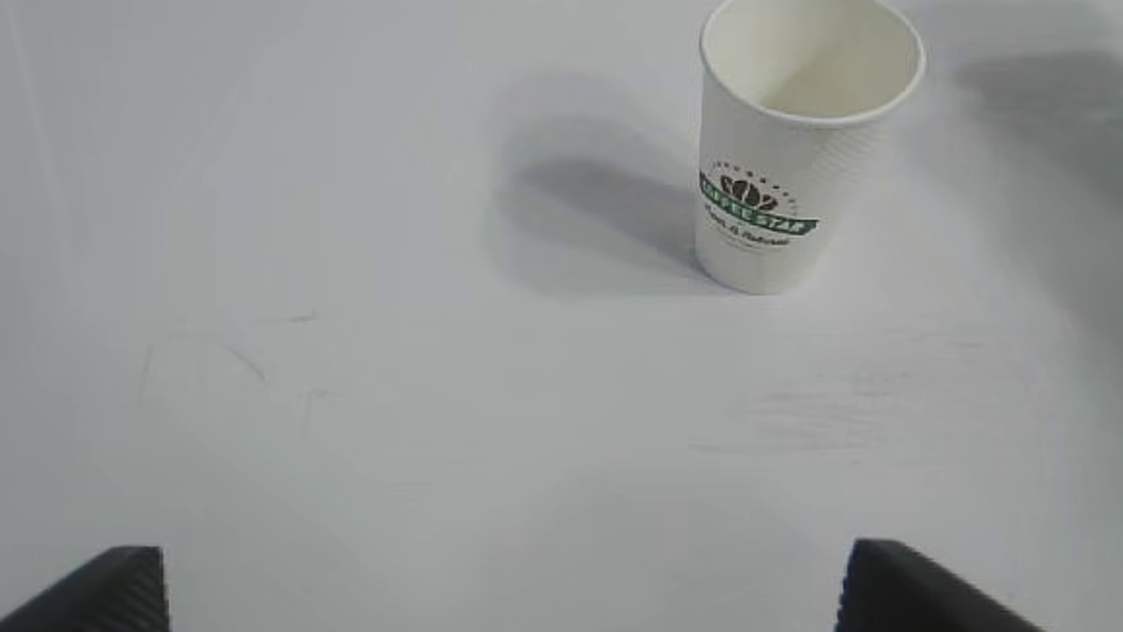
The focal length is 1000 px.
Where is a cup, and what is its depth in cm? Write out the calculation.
Position in the image: (807, 131)
Edges: (702, 86), (855, 174)
Apparent span = √((855 − 702)² + (174 − 86)²) = 177 px
Real span ≈ 7.0 cm
Distance from the camera = focal length × real span / apparent span = 1000 × 7.0 / 177 = 39.5 cm
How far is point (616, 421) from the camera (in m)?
0.444
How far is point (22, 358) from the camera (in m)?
0.470
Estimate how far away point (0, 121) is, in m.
0.564
